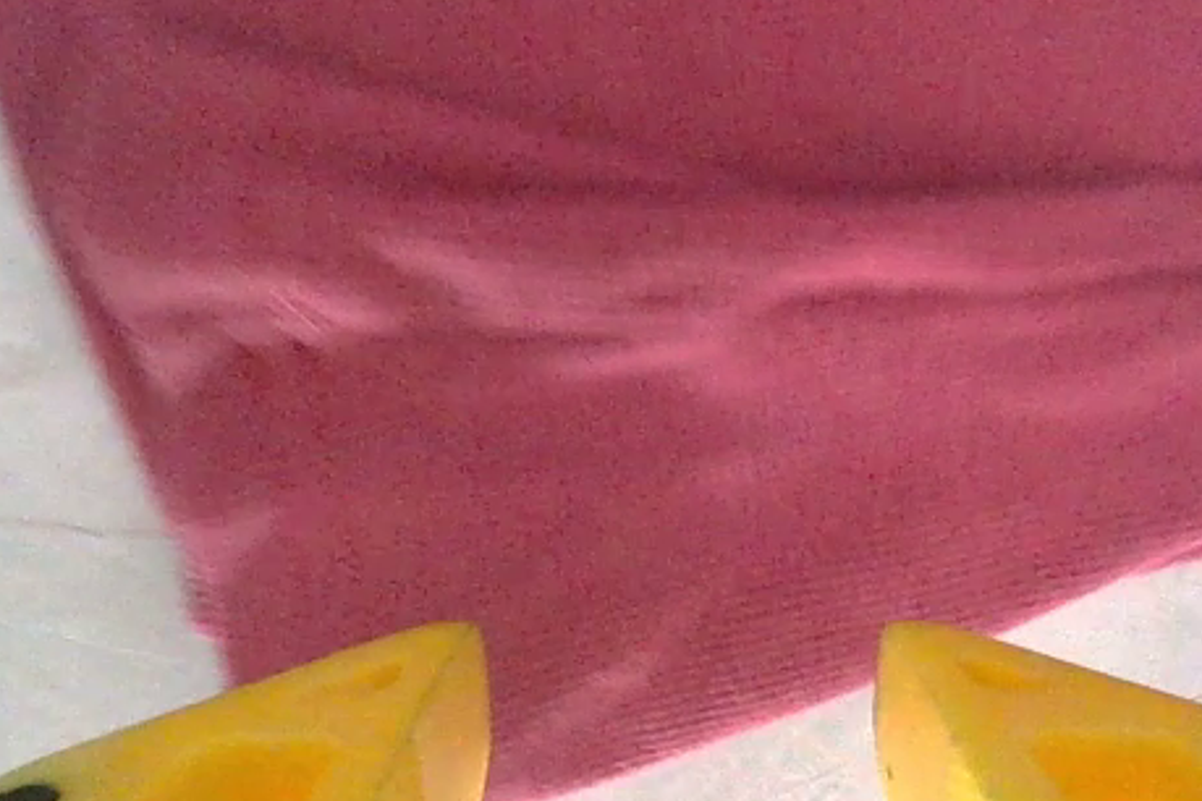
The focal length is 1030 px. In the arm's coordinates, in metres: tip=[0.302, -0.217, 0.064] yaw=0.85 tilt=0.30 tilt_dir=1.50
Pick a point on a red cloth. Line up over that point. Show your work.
Red cloth: at (708, 166)
Going straight down, the gripper lands at: (595, 461)
Gap right in the picture ~ 0.015 m
Gap up in the picture ~ 0.039 m
Picture right, in the arm's axes = (cos(yaw), sin(yaw)) = (cos(0.85), sin(0.85)) = (0.660, 0.751)
Picture up, in the arm's axes = (-sin(yaw), cos(yaw)) = (-0.751, 0.660)
Move = gap right * picture right + gap up * picture up = 0.015 * (0.660, 0.751) + 0.039 * (-0.751, 0.660) = (-0.019, 0.037) m
New position = tip + move = (0.302, -0.217) + (-0.019, 0.037) = (0.283, -0.180) m
Length of the move = sqrt((-0.019)**2 + 0.037**2) = 0.042 m
Lined up already (within 0.02 m)? 0.042 >= 0.02, so no
